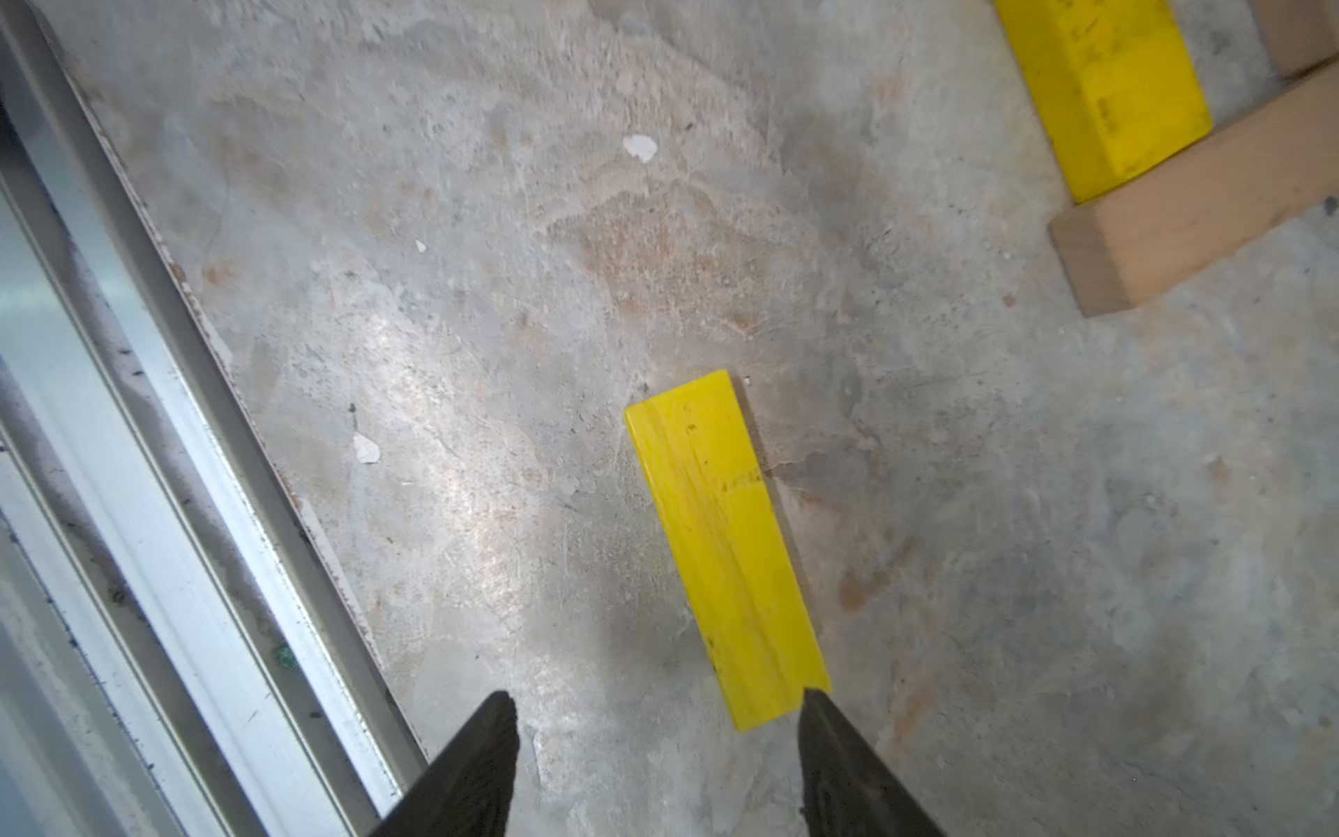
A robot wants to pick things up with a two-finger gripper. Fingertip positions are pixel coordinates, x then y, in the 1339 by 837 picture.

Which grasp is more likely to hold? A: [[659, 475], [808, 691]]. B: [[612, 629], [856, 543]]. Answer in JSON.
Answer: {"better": "B", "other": "finger_hits_object"}

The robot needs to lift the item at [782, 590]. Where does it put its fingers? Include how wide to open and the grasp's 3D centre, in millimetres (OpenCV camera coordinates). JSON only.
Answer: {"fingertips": [[640, 579], [801, 510]], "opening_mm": 52, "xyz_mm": [22, 28, 140]}

